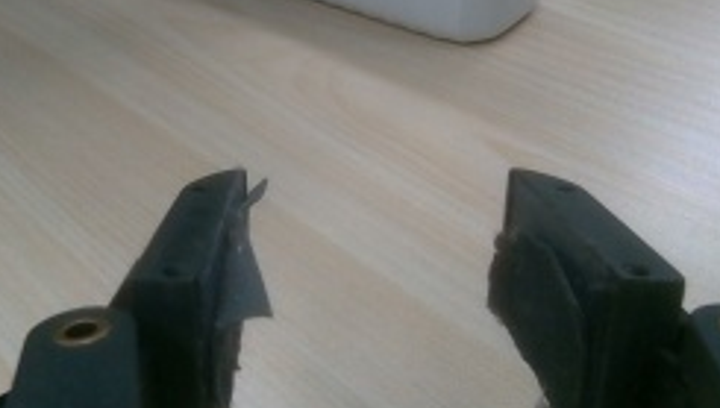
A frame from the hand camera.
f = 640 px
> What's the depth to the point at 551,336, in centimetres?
Looks like 8.5 centimetres.
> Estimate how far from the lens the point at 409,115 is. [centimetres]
Approximately 22.6 centimetres.
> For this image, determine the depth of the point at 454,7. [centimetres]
Depth: 24.9 centimetres.
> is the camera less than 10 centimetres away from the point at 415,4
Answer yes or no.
no
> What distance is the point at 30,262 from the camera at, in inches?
About 6.7 inches from the camera.
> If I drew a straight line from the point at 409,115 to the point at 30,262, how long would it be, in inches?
Around 5.1 inches.
